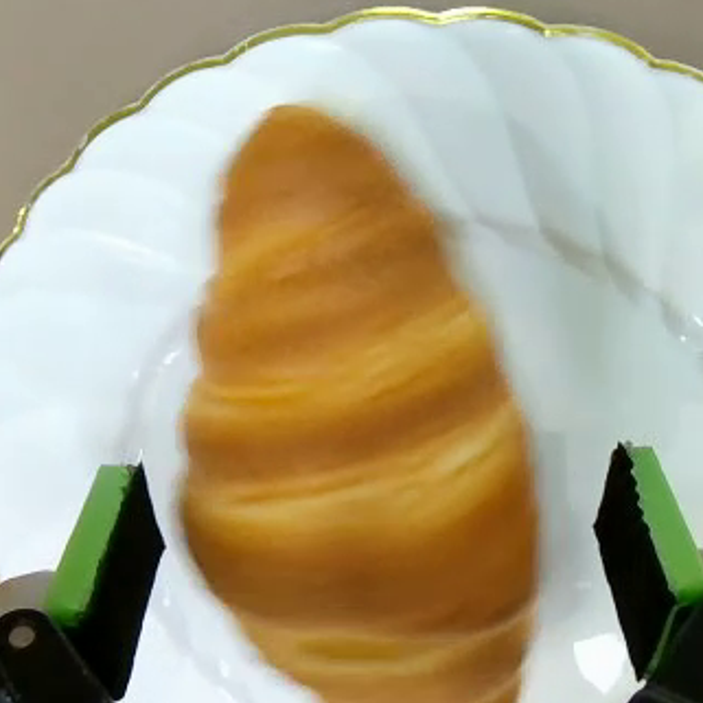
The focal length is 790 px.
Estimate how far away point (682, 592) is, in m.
0.10
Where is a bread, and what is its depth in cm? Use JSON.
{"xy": [360, 509], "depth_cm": 11.9}
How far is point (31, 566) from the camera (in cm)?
18.4
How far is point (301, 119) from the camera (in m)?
0.13
